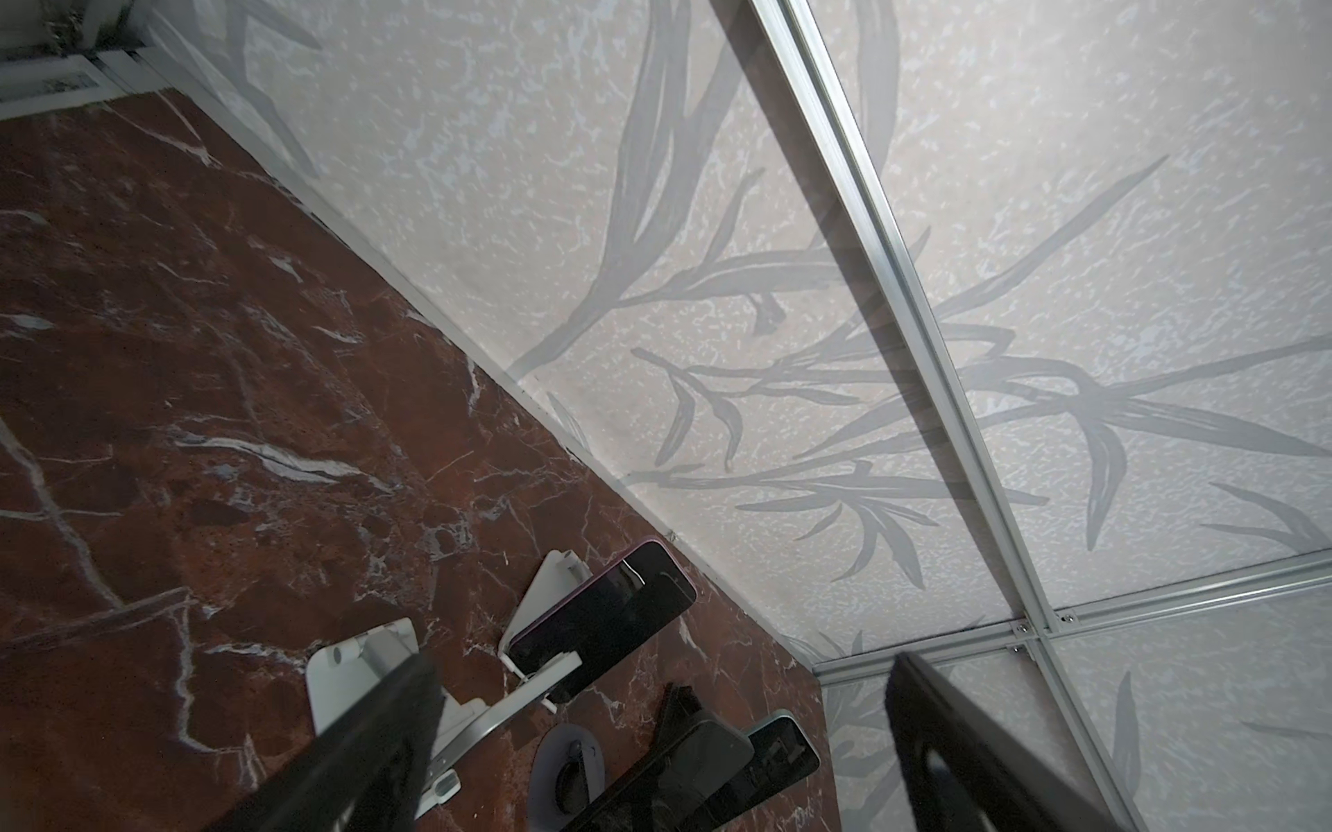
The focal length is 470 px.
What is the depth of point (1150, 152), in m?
0.37
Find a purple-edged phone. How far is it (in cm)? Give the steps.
Location: (612, 613)
Edges: (577, 589), (628, 655)
Size in the image = √((628 − 577)² + (655 − 589)²) = 83 px
Physical size ≈ 7.0 cm
Depth = focal length × physical size ÷ size in the image = 470 × 7.0 ÷ 83 = 39.6 cm
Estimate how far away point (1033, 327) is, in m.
0.47
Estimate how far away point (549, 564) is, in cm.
45.1
